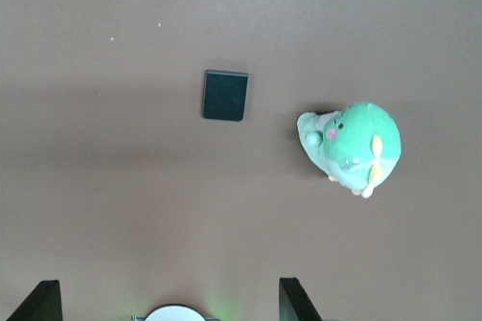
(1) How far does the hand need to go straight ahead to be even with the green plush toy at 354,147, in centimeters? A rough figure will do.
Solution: Around 34 centimeters.
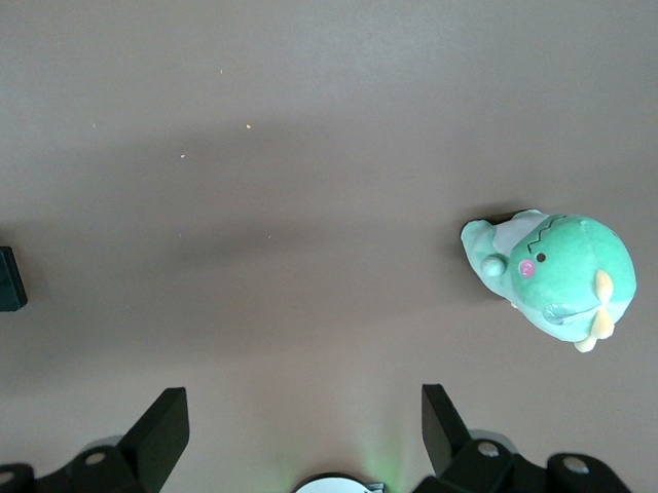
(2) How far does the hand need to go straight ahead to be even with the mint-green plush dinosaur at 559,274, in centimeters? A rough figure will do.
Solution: Around 19 centimeters.
